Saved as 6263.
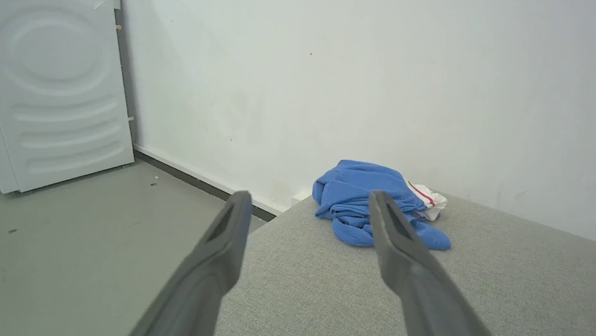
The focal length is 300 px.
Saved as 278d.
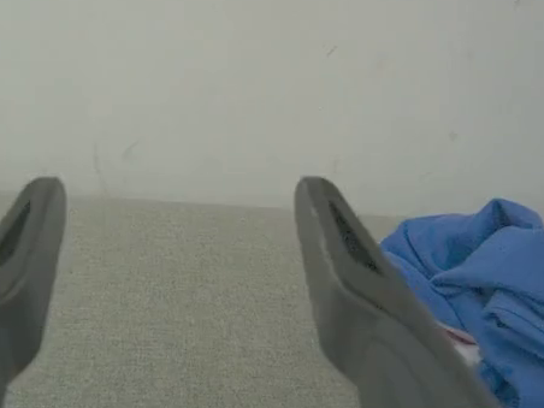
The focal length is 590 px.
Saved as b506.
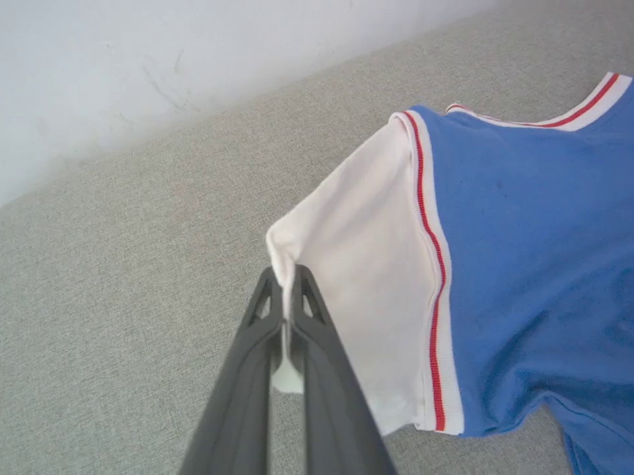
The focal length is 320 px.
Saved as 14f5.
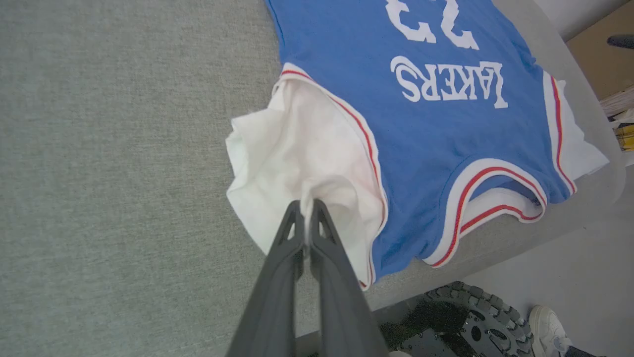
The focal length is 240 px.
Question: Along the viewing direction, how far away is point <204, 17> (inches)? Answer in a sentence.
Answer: In camera coordinates, point <204, 17> has a depth of 6.5 in.

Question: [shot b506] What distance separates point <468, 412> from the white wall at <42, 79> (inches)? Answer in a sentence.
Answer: The vector from point <468, 412> to the white wall at <42, 79> has a length of 19.2 in.

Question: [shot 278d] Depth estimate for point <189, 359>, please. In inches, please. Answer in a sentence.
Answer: Looking through the camera, point <189, 359> is about 12.9 in away.

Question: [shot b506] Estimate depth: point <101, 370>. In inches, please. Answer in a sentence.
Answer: The scene depth at point <101, 370> is 8.1 in.

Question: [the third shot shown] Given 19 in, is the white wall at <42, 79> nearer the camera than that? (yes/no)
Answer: Yes.

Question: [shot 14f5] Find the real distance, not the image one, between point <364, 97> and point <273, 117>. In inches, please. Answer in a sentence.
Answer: The straight-line distance between point <364, 97> and point <273, 117> is 3.2 in.

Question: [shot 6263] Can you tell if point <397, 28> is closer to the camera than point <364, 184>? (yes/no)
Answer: No.

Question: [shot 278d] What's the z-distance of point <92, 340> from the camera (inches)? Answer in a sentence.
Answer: The range from the camera to point <92, 340> is 12.9 in.

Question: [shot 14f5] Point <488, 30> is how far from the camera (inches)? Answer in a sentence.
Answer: The z-distance from the camera to point <488, 30> is 11.4 in.

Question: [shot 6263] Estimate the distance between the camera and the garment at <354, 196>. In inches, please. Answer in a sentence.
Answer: The range from the camera to the garment at <354, 196> is 15.9 in.

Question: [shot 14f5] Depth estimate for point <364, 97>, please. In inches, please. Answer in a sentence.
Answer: In camera coordinates, point <364, 97> has a depth of 7.3 in.

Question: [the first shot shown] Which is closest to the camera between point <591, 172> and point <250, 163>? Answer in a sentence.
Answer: Of point <250, 163> and point <591, 172>, the one nearer the lens is point <591, 172>.

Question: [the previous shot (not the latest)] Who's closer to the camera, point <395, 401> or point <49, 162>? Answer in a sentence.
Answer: From the camera's viewpoint, the closer of point <395, 401> and point <49, 162> is point <395, 401>.

